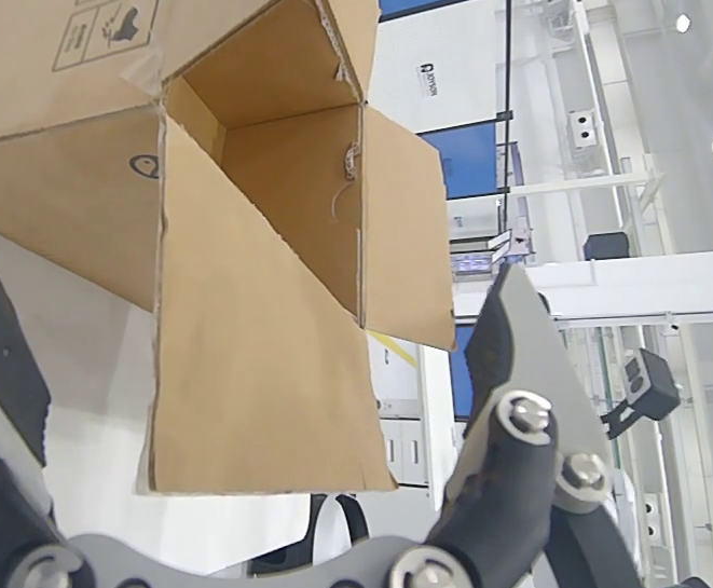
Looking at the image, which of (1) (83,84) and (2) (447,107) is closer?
(1) (83,84)

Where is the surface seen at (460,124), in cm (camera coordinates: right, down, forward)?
(80.5, -133.2, 418.5)

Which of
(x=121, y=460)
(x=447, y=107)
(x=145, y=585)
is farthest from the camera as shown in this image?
(x=447, y=107)

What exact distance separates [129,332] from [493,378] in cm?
33.5

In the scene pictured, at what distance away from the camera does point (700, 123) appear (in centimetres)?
626.3

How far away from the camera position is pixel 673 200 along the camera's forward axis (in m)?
6.382

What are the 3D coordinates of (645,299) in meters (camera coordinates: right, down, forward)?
(2.853, 0.033, 5.832)

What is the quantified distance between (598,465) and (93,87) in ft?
0.611

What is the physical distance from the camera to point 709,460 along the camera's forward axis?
21.690 feet

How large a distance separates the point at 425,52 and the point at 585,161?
12.895ft

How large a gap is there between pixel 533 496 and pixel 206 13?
16.1 centimetres

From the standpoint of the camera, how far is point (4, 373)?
0.088 meters

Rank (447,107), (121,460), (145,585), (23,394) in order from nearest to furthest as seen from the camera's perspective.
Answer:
1. (145,585)
2. (23,394)
3. (121,460)
4. (447,107)

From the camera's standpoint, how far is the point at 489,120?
13.589ft

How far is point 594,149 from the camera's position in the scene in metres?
6.634

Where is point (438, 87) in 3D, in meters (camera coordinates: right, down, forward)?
(0.589, -1.479, 3.768)

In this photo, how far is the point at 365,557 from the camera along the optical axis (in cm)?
6.8

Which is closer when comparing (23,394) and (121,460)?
(23,394)

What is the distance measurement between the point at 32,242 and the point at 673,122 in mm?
7527

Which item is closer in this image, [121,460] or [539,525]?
[539,525]

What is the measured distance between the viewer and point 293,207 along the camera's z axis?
0.482 metres

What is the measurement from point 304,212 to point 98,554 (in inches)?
16.95

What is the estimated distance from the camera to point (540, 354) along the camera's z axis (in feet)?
0.349
